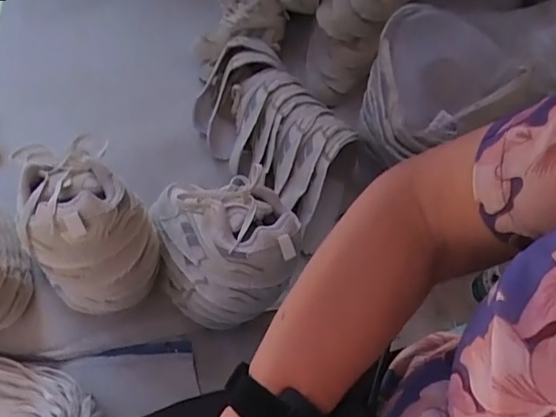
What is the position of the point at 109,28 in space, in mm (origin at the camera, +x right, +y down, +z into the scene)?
(-354, -379, 1054)

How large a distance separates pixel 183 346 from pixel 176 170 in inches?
17.08

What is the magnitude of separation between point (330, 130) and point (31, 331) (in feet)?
1.890

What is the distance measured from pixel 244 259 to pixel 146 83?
638 millimetres

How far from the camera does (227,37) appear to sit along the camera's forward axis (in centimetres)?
107.0

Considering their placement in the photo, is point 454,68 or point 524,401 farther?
point 454,68

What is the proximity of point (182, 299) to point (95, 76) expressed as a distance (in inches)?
24.08

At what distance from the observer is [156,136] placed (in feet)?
3.535

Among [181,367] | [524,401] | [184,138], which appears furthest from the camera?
[184,138]

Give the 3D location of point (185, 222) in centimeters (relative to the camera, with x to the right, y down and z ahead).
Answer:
(-12.3, 1.8, 66.6)

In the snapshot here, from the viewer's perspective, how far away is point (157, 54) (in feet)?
3.428

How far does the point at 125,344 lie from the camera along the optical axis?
77.1 centimetres

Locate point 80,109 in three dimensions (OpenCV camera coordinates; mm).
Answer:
(-443, -223, 1124)

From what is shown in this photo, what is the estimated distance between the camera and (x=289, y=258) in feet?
1.962

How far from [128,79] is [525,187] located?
995 mm

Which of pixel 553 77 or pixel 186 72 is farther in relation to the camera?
pixel 186 72

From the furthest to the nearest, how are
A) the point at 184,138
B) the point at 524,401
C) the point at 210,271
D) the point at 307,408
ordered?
the point at 184,138 > the point at 210,271 > the point at 307,408 > the point at 524,401

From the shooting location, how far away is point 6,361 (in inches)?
27.83

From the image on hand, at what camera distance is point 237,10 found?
44.67 inches

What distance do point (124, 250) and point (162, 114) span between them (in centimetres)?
54.1

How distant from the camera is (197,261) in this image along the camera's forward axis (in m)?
0.645

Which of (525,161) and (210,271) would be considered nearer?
(525,161)

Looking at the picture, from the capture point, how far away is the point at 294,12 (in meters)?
1.132
